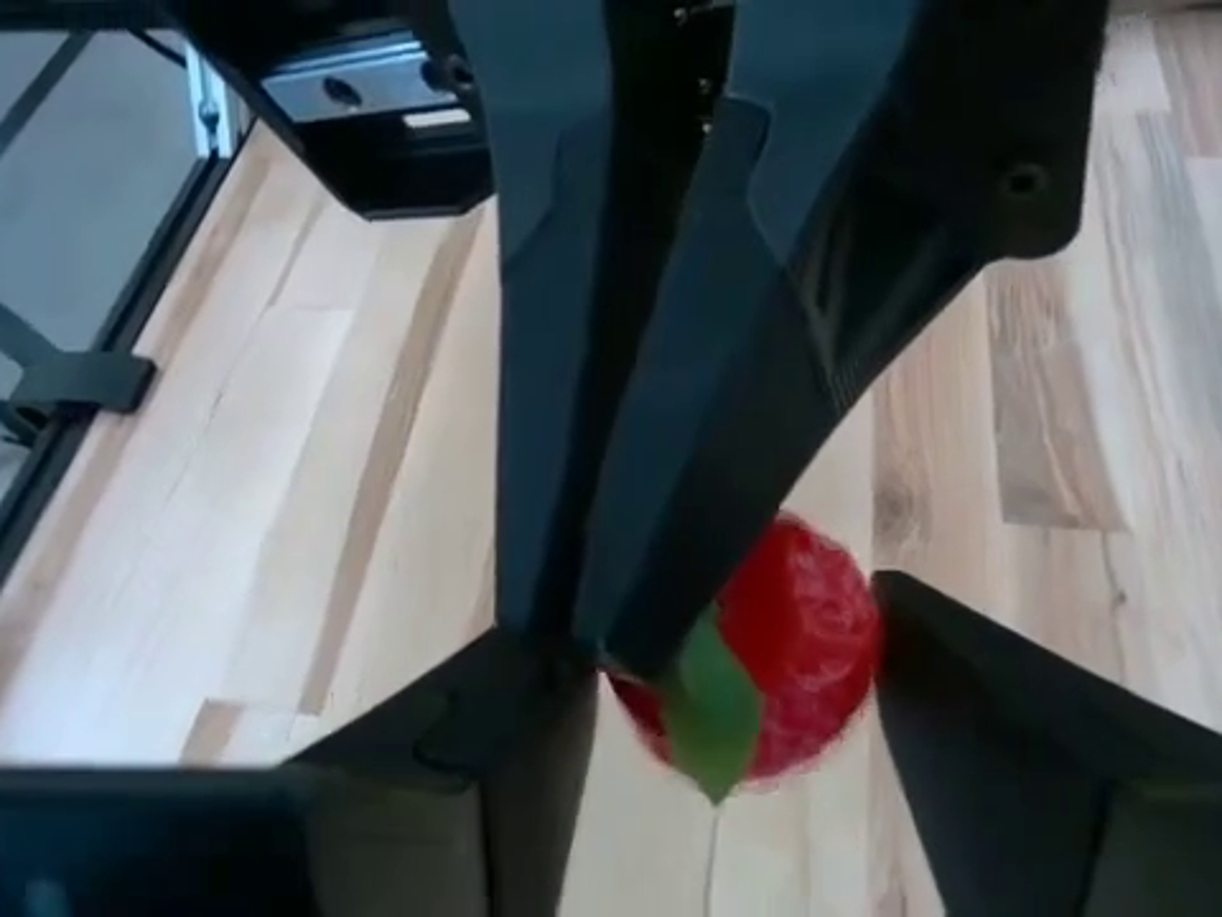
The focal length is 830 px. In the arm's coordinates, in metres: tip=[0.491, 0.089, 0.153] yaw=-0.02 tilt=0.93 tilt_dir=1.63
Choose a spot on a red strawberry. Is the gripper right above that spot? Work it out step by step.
Red strawberry: pixel (800, 625)
Where the gripper would land: (739, 603)
Gap right in the picture ≈ 0.006 m
Gap up in the picture ≈ -0.011 m
Picture right, in the arm's axes = (cos(yaw), sin(yaw)) = (cos(-0.02), sin(-0.02)) = (1.000, -0.020)
Picture up, in the arm's axes = (-sin(yaw), cos(yaw)) = (0.020, 1.000)
Move = gap right × picture right + gap up × picture up = 0.006 × (1.000, -0.020) + (-0.011) × (0.020, 1.000) = (0.006, -0.011) m
New position = tip + move = (0.491, 0.089) + (0.006, -0.011) = (0.497, 0.078) m
Distance to move = √(0.006² + (-0.011)²) = 0.013 m
Lined up (within 0.02 m)? 0.013 < 0.02, so yes
